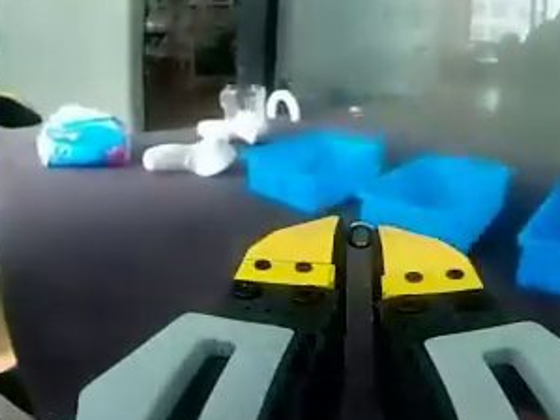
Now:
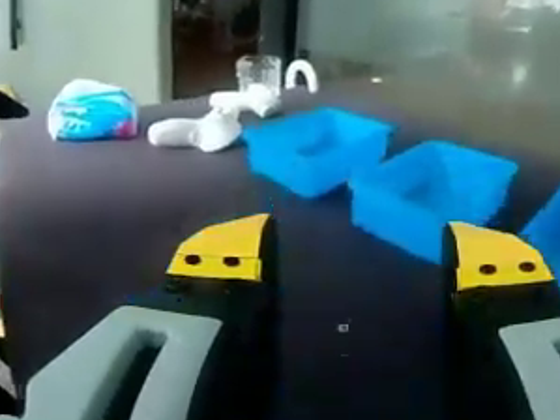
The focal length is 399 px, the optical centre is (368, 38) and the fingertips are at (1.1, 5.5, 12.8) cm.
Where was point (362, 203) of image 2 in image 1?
[372, 211]
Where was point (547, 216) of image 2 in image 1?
[547, 211]
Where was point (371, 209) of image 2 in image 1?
[385, 214]
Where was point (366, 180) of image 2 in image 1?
[372, 191]
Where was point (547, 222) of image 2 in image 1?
[548, 216]
